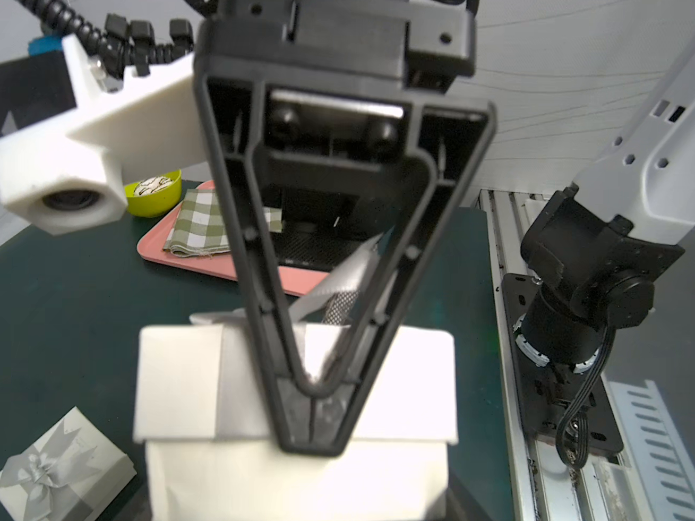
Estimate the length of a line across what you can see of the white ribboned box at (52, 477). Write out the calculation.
Physical size ≈ 7.5 cm
Opposite edges: (24, 450), (95, 518)
Apparent size = sqrt((95 - 24)^2 + (518 - 450)^2) = 98 px
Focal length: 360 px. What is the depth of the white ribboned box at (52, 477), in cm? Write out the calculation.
Distance from the camera = focal length * physical size / apparent size = 360 * 7.5 / 98 = 27.6 cm
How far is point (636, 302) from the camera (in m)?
0.254
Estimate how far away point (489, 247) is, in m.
0.480
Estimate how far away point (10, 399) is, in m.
0.364
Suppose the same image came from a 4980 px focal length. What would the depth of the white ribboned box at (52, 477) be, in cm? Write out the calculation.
Distance from the camera = focal length * physical size / apparent size = 4980 * 7.5 / 98 = 381.1 cm
